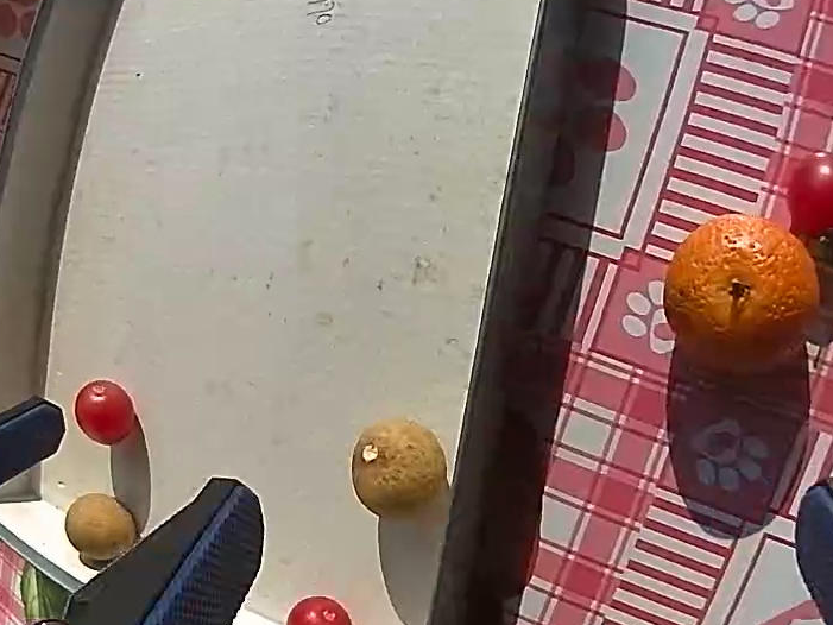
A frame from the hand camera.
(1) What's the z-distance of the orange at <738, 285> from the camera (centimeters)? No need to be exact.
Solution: ~15 centimeters
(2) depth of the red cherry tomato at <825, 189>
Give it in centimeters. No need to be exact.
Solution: ~16 centimeters
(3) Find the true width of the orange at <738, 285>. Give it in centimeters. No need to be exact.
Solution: ~4 centimeters
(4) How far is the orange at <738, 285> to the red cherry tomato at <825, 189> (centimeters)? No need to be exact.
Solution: ~4 centimeters
